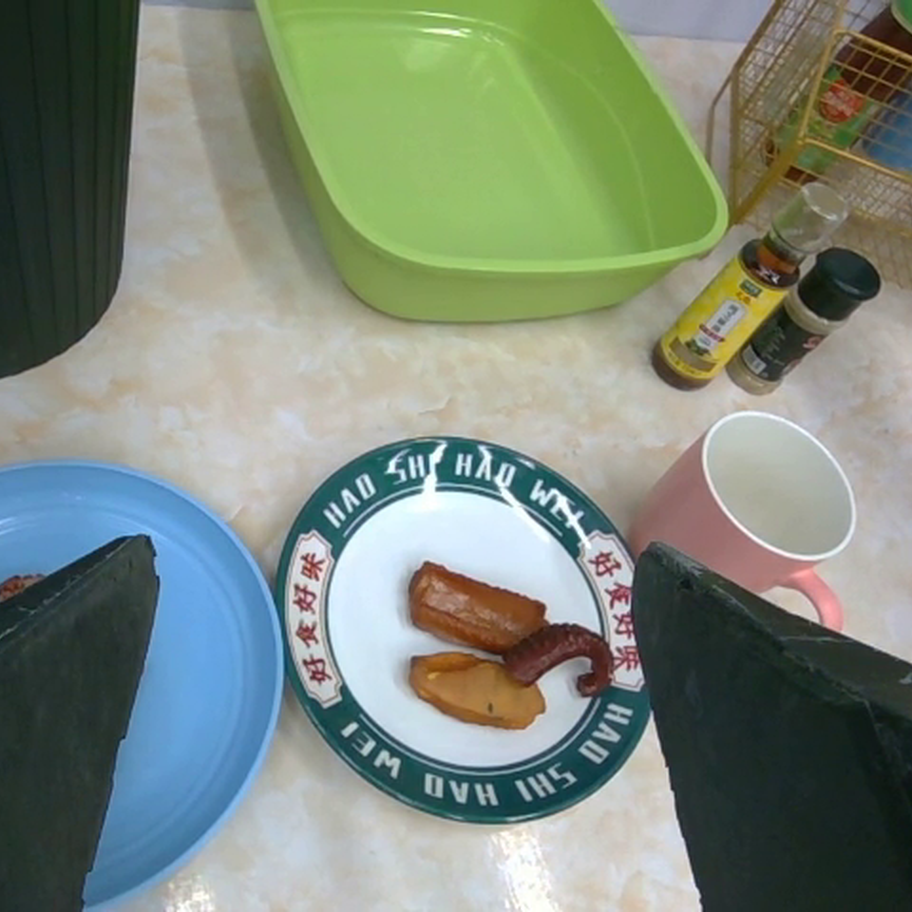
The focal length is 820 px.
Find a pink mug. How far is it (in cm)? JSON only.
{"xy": [766, 475], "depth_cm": 43.0}
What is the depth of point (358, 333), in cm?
51.3
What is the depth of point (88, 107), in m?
0.34
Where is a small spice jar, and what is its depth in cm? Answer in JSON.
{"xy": [838, 284], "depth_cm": 48.6}
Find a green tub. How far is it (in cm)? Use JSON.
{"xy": [515, 194], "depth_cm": 61.4}
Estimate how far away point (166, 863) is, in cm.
31.9
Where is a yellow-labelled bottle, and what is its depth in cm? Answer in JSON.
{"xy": [755, 280], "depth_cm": 47.6}
